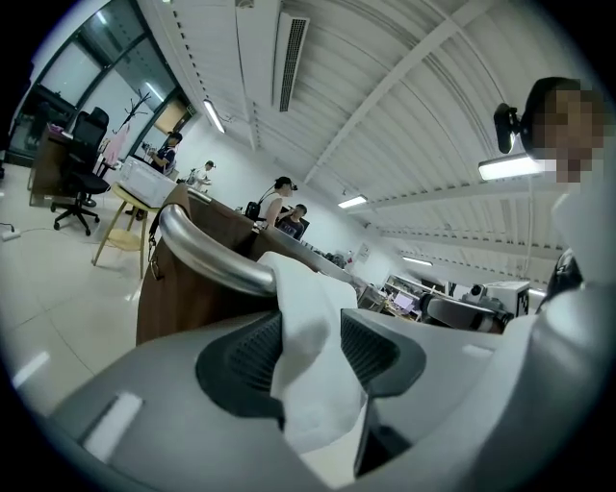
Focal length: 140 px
depth of the spot at column 270, row 283 - 0.105m
viewer distance to the spot at column 244, row 330 - 0.060m
the spot at column 277, row 290 observed depth - 0.104m
3D dist the spot at column 277, row 290 to the spot at column 244, row 330 - 0.045m
